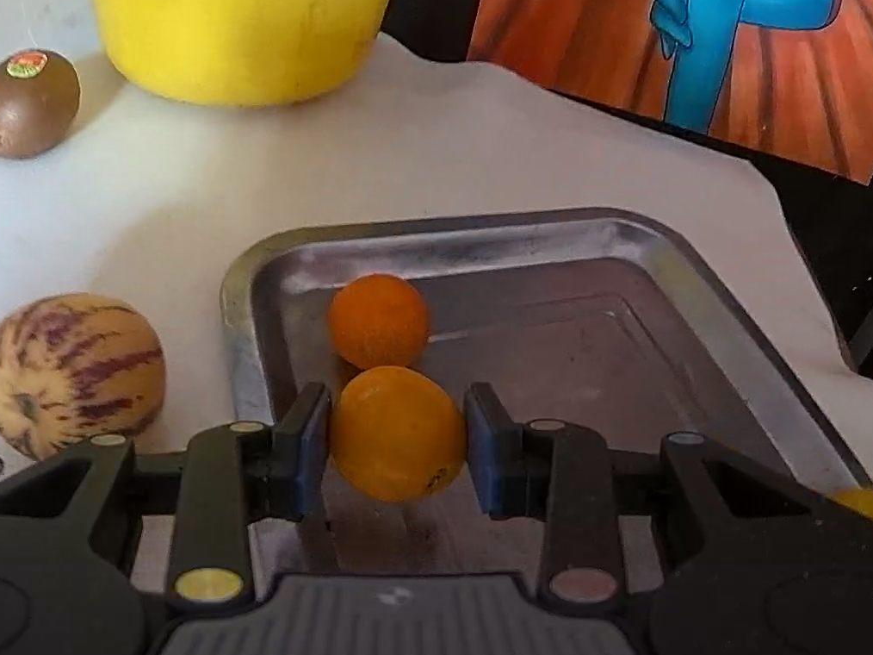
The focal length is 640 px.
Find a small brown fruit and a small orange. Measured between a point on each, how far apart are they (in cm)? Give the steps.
Small brown fruit: pixel (71, 369), depth: about 13.7 cm
Small orange: pixel (397, 431), depth: about 13.8 cm
Difference in the image plane: about 7.8 cm
Depth difference = 13.8 - 13.7 = 0.1 cm
Distance = sqrt(difference in the image plane^2 + depth difference^2) = sqrt(7.8^2 + 0.1^2) = 7.8 cm
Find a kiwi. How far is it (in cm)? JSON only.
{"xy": [28, 96], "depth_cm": 25.8}
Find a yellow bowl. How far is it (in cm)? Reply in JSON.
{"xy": [253, 30], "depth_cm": 29.1}
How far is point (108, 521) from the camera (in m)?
0.075
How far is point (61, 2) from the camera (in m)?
0.341
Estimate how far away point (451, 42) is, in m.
0.686
